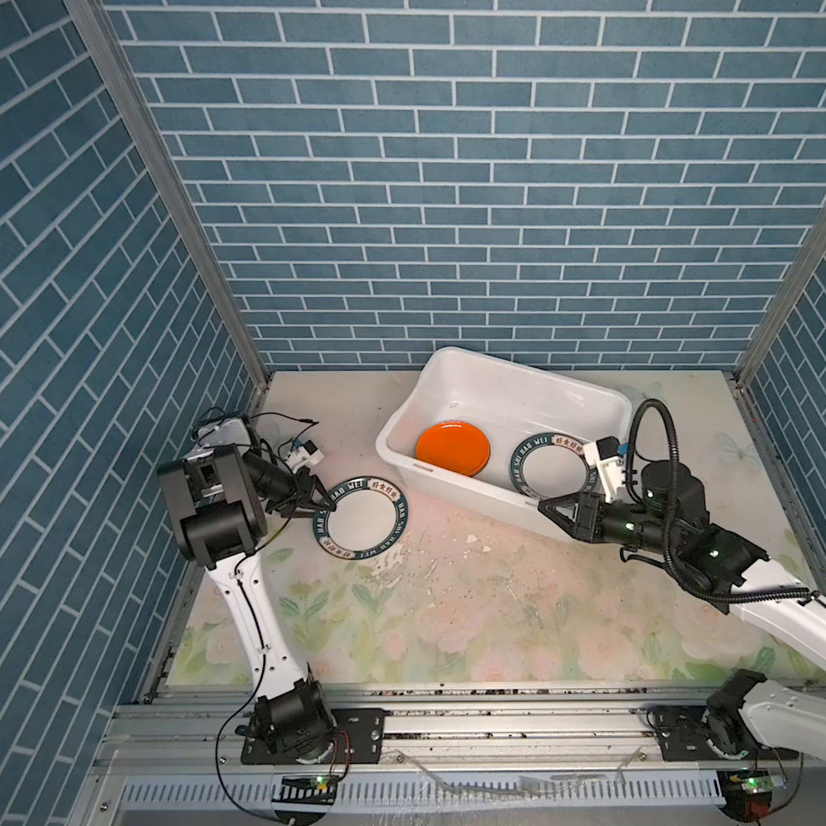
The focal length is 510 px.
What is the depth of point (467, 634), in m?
0.847
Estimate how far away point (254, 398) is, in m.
1.249
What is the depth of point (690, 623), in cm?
86.5
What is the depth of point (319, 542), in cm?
94.0
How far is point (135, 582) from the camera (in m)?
0.814
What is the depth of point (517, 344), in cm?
120.6
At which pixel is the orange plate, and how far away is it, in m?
(461, 447), 1.063 m
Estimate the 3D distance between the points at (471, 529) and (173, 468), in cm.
52.5
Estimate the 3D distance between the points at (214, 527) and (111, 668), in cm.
36.7
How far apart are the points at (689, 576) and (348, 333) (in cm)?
90.5
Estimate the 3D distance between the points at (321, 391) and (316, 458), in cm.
27.9
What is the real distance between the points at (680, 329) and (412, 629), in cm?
86.6
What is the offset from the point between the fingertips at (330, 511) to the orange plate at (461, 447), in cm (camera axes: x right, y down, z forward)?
25.1, -12.0, 8.2
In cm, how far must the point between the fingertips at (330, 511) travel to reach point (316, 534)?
5.3
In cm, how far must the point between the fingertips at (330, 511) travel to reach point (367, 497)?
7.5
